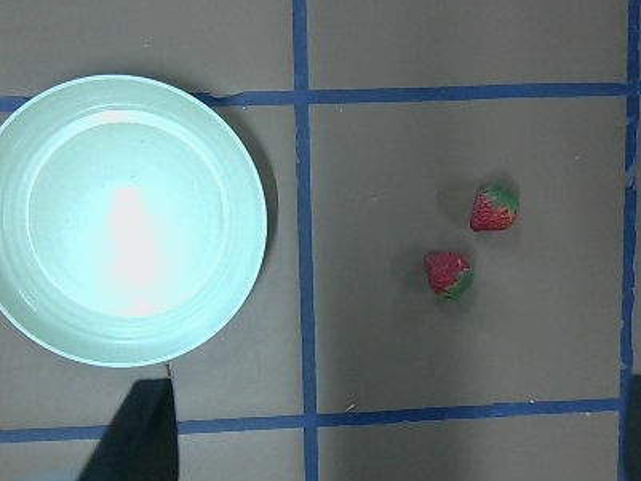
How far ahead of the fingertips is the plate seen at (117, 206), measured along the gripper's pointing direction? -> 0.353 metres.
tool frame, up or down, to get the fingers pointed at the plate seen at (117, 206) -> Down.
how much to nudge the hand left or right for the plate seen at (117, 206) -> Left: 0.176 metres.
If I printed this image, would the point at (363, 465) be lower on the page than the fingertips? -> Yes.
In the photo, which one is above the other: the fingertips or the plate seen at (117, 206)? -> The plate seen at (117, 206).
